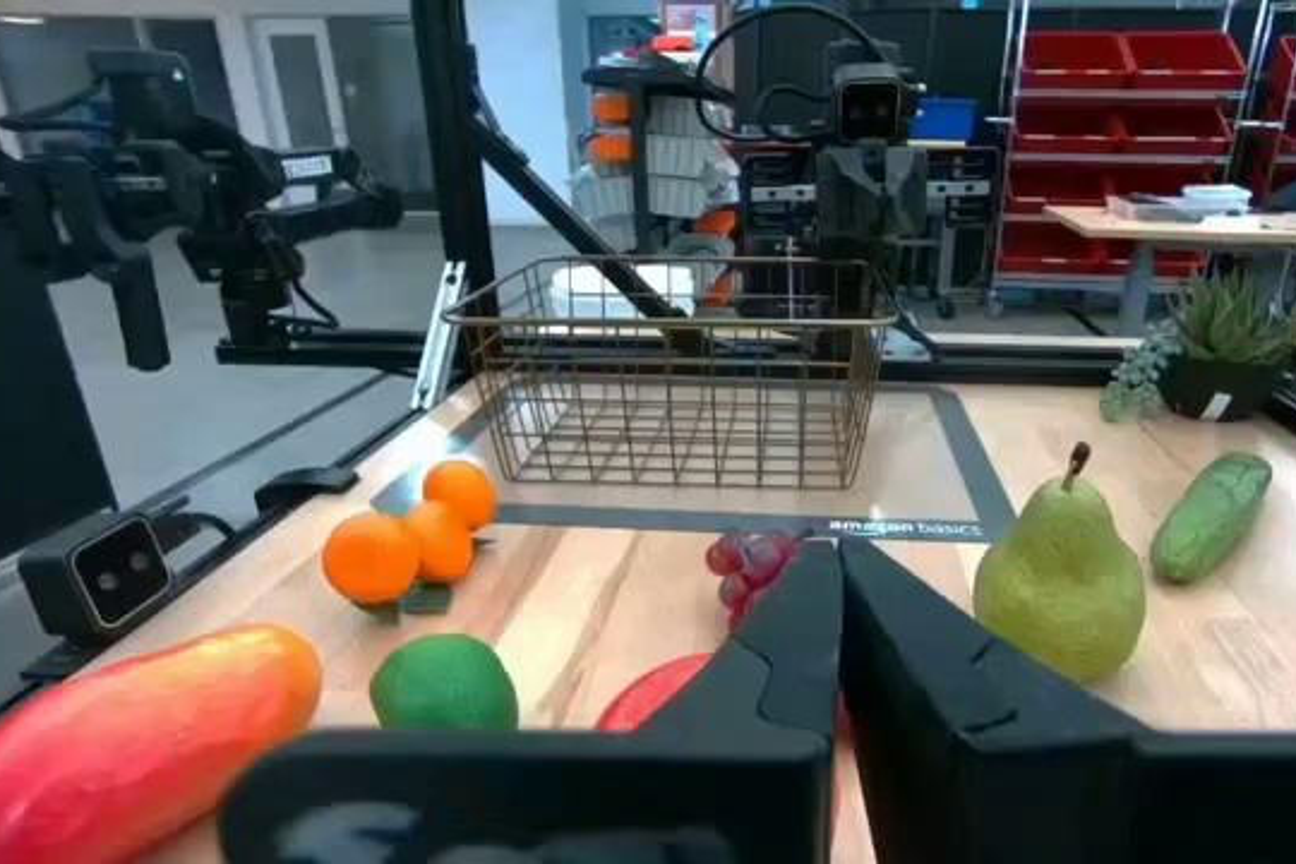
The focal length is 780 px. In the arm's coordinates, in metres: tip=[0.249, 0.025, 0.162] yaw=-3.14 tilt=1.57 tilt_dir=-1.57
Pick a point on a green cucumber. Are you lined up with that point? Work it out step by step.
Green cucumber: pixel (1210, 519)
Spot straight below the gripper: below the image
Offset right in the image ≈ 0.240 m
Offset up in the image ≈ 0.290 m
Image right, in the arm's axes = (cos(yaw), sin(yaw)) = (cos(-3.14), sin(-3.14)) = (-1.000, -0.002)
Image up, in the arm's axes = (-sin(yaw), cos(yaw)) = (0.002, -1.000)
Move = offset right × image right + offset up × image up = 0.240 × (-1.000, -0.002) + 0.290 × (0.002, -1.000) = (-0.239, -0.290) m
New position = tip + move = (0.249, 0.025) + (-0.239, -0.290) = (0.010, -0.265) m
Distance to move = √((-0.239)² + (-0.290)²) = 0.376 m
Lined up (within 0.02 m)? 0.376 ≥ 0.02, so no
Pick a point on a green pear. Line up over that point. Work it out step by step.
Green pear: pixel (1059, 601)
Spot straight below the gripper: below the image
Offset right in the image ≈ 0.114 m
Offset up in the image ≈ 0.180 m
Image right, in the arm's axes = (cos(yaw), sin(yaw)) = (cos(-3.14), sin(-3.14)) = (-1.000, -0.002)
Image up, in the arm's axes = (-sin(yaw), cos(yaw)) = (0.002, -1.000)
Move = offset right × image right + offset up × image up = 0.114 × (-1.000, -0.002) + 0.180 × (0.002, -1.000) = (-0.114, -0.180) m
New position = tip + move = (0.249, 0.025) + (-0.114, -0.180) = (0.135, -0.155) m
Distance to move = √((-0.114)² + (-0.180)²) = 0.213 m
Lined up before the move (within 0.02 m)? 0.213 ≥ 0.02, so no
